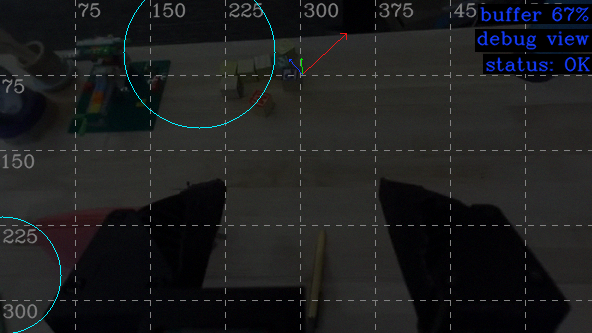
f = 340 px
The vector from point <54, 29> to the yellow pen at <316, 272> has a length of 250.7 centimeters.
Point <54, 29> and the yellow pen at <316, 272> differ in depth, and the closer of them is the yellow pen at <316, 272>.
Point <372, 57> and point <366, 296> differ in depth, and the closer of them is point <366, 296>.
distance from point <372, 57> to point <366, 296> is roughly 41.0 centimeters
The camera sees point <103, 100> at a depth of 55.9 centimeters.
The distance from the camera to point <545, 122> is 52.5 centimeters.
